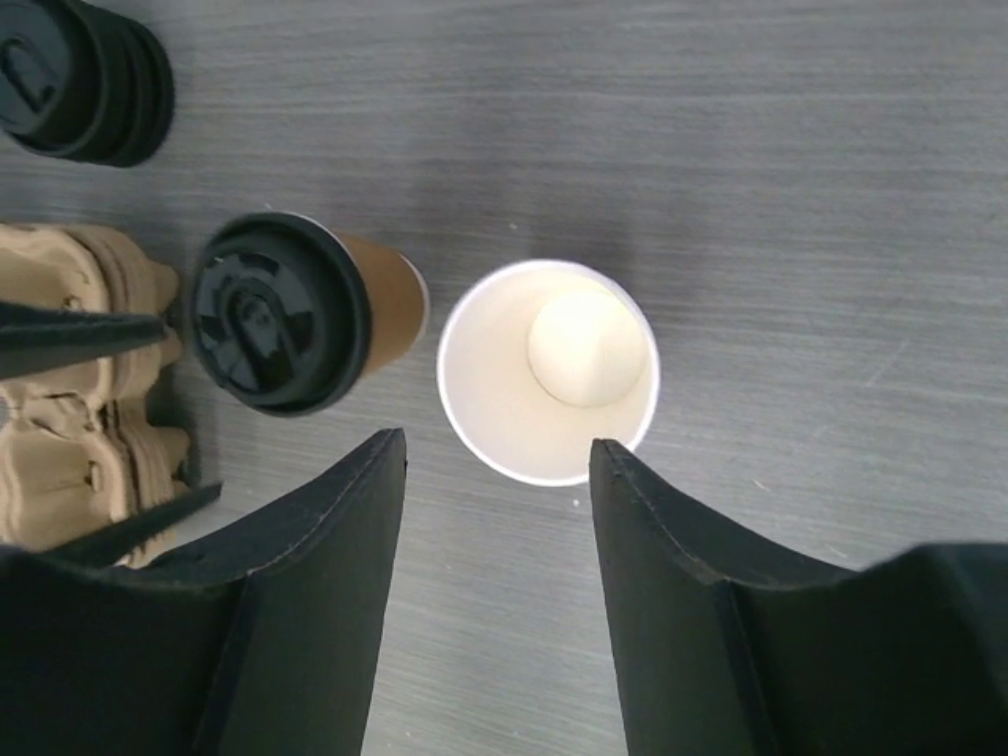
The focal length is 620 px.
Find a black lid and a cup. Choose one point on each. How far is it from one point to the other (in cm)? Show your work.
Black lid: at (48, 48), depth ≈ 32.0 cm
Cup: at (303, 307), depth ≈ 24.6 cm
Offset across the image ≈ 21.5 cm
Depth offset = 32.0 - 24.6 = 7.4 cm
Straight-line distance = √(offset across the image² + depth offset²) = √(21.5² + 7.4²) = 22.7 cm
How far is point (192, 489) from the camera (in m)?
0.42
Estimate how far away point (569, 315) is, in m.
0.32
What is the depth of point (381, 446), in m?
0.13
